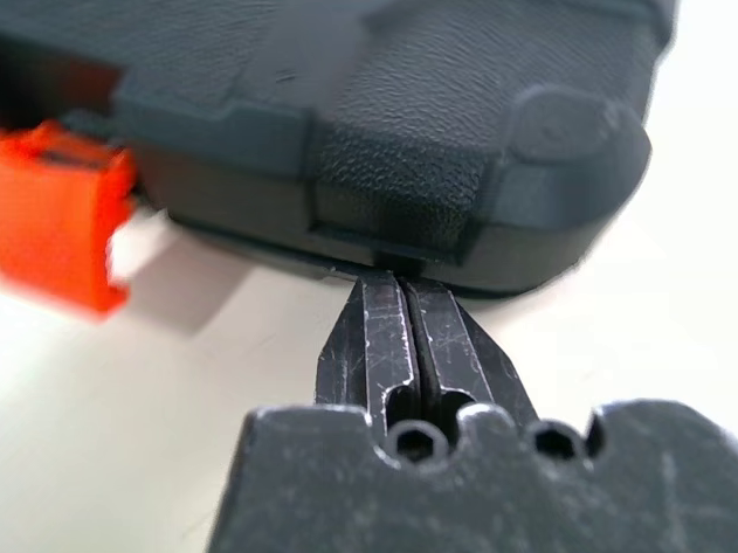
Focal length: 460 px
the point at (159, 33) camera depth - 9.4 cm.
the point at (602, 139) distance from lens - 8.1 cm.
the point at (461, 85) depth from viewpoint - 8.6 cm.
